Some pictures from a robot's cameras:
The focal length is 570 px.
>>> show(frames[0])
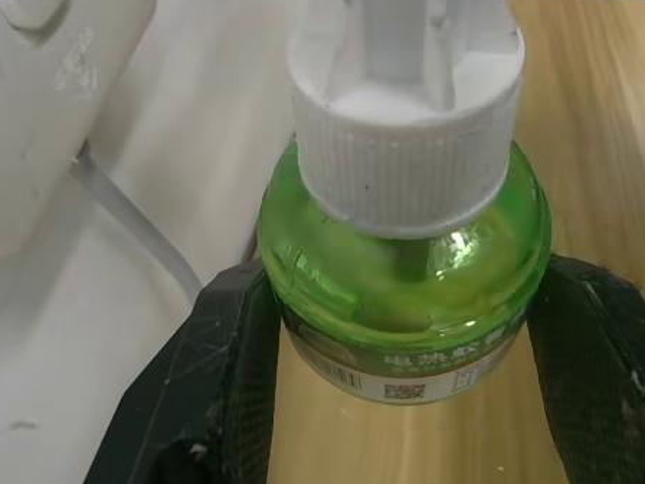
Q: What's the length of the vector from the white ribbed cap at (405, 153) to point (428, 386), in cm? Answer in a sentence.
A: In the real scene, the white ribbed cap at (405, 153) and point (428, 386) are separated by 3.9 cm, point to point.
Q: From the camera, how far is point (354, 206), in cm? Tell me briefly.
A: Point (354, 206) has a depth from the camera of 6.3 cm.
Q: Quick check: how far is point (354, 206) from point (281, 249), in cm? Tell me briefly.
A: The distance of point (354, 206) from point (281, 249) is about 1.9 cm.
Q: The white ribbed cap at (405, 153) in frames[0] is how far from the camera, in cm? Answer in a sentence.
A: The white ribbed cap at (405, 153) in frames[0] lies at roughly 5.6 cm from the camera.
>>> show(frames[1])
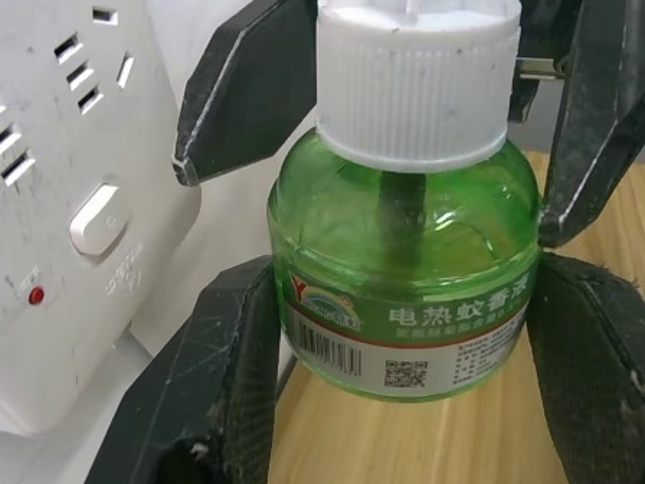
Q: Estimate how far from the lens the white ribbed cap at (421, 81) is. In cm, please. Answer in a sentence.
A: By my estimate, the white ribbed cap at (421, 81) is 6.4 cm from the camera.
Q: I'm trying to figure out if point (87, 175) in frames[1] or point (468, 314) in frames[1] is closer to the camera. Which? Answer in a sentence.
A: Measured from the camera, the closer of point (87, 175) in frames[1] and point (468, 314) in frames[1] is point (468, 314) in frames[1].
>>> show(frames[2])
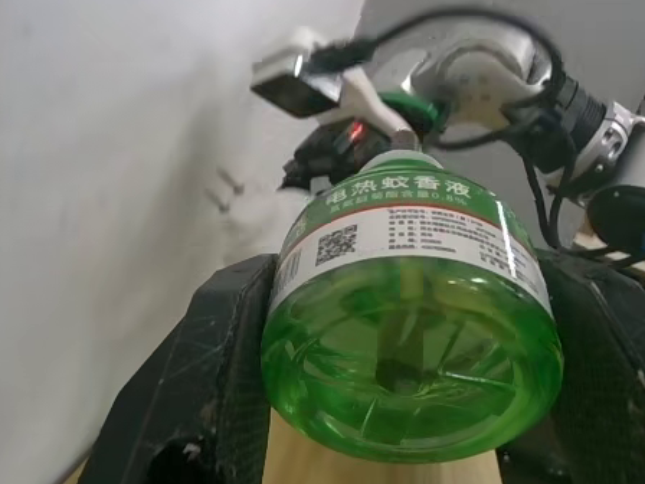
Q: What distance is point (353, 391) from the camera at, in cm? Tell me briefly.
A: Point (353, 391) is at a depth of 8.3 cm.
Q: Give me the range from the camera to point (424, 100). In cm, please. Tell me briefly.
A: In camera coordinates, point (424, 100) has a depth of 33.5 cm.
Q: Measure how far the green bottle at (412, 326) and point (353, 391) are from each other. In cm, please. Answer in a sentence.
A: From the green bottle at (412, 326) to point (353, 391) it is 1.6 cm.
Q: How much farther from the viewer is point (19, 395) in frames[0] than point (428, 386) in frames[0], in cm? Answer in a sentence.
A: The difference in camera distance, point (19, 395) in frames[0] minus point (428, 386) in frames[0], is 8.2 cm.
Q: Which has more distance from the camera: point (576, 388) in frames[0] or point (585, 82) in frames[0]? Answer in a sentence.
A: Looking at point (585, 82) in frames[0] and point (576, 388) in frames[0], the one further back is point (585, 82) in frames[0].
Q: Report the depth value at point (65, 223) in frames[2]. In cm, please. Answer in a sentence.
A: Measured from the camera, point (65, 223) in frames[2] is 23.4 cm away.
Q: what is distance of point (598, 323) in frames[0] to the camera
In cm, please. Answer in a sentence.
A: The camera sees point (598, 323) in frames[0] at a depth of 6.8 cm.
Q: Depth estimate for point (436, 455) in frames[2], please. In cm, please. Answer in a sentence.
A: Point (436, 455) in frames[2] appears at a camera distance of 9.1 cm.
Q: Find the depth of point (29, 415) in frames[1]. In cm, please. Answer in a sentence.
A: Measured from the camera, point (29, 415) in frames[1] is 13.1 cm away.
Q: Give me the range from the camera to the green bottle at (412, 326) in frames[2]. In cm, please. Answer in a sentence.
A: The green bottle at (412, 326) in frames[2] has a depth from the camera of 7.4 cm.
